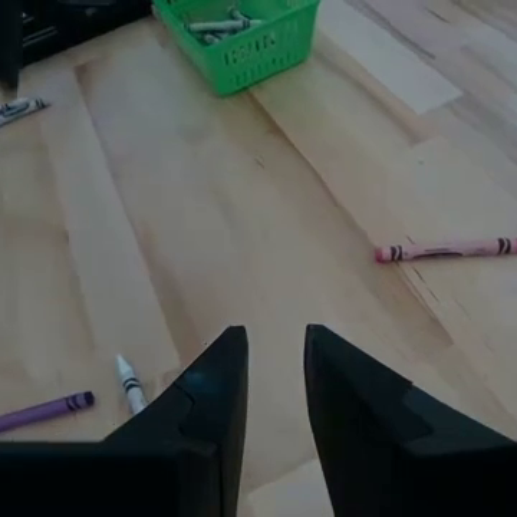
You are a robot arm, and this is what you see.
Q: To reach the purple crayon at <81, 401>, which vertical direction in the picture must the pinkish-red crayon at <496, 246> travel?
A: Down.
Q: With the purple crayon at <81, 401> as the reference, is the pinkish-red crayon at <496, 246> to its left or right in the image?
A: Right.
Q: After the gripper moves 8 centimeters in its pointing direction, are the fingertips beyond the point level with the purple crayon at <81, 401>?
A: No.
